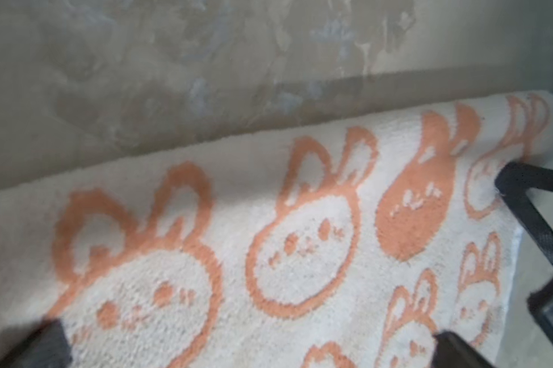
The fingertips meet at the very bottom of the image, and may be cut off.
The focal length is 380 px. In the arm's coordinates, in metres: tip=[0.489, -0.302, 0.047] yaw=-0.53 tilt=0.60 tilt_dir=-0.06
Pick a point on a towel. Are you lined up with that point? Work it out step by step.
Towel: pixel (252, 274)
Where the gripper would land if it went straight down: (201, 304)
Gap right in the picture ≈ 0.019 m
Gap up in the picture ≈ 0.004 m
Picture right, in the arm's axes = (cos(yaw), sin(yaw)) = (cos(-0.53), sin(-0.53)) = (0.863, -0.506)
Picture up, in the arm's axes = (-sin(yaw), cos(yaw)) = (0.506, 0.863)
Move = gap right × picture right + gap up × picture up = 0.019 × (0.863, -0.506) + 0.004 × (0.506, 0.863) = (0.018, -0.006) m
Goal = tip + move = (0.489, -0.302) + (0.018, -0.006) = (0.507, -0.308) m
Distance to move = √(0.018² + (-0.006)²) = 0.019 m
Lined up (within 0.02 m)? 0.019 < 0.02, so yes
